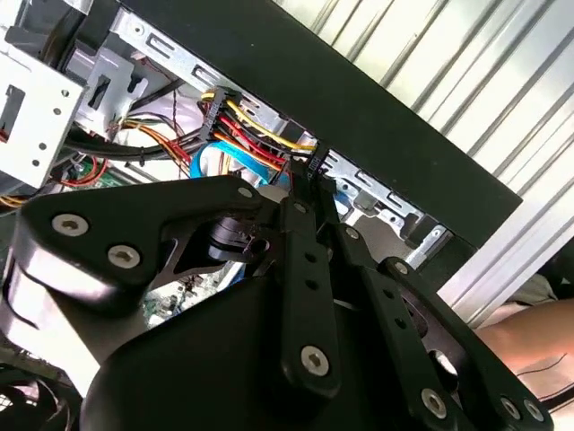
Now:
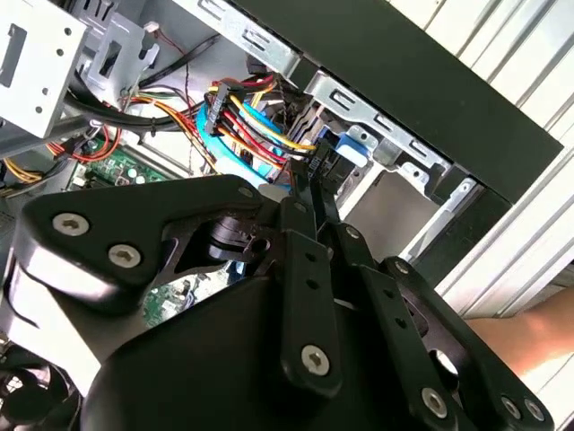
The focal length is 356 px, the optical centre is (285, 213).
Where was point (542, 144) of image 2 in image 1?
[502, 197]
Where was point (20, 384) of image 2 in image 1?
[8, 402]
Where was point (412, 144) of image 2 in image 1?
[389, 196]
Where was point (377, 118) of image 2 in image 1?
[357, 174]
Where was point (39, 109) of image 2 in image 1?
[35, 163]
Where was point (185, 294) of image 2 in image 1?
[172, 308]
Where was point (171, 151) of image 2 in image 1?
[159, 175]
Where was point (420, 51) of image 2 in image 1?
[396, 119]
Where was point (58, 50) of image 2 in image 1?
[55, 109]
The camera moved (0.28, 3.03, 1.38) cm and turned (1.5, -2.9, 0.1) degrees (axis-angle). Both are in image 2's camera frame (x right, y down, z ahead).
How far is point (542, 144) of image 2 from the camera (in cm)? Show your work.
Same point in image 1: (502, 197)
Lens distortion: small
Without the rotation = (502, 197) rotated by (-1.5, 2.9, -0.1) degrees = (527, 206)
Shift in y = 206 - 144 = 62 px
Pixels from centre = 206 - 213 = -7 px
Depth = (focal length * move down - pixels from centre * move ahead) / shift = (356 * 3.03 - (-7) * 1.38) / 62 = (1078.68 - (-9.66)) / 62 = 1088.34 / 62 = 17.6 cm
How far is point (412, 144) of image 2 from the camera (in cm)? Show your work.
Same point in image 1: (389, 196)
Lens distortion: small
Without the rotation = (389, 196) rotated by (-1.5, 2.9, -0.1) degrees = (409, 205)
Shift in y = 205 - 144 = 61 px
Pixels from centre = 205 - 213 = -8 px
Depth = (focal length * move down - pixels from centre * move ahead) / shift = (356 * 3.03 - (-8) * 1.38) / 61 = (1078.68 - (-11.04)) / 61 = 1089.72 / 61 = 17.9 cm
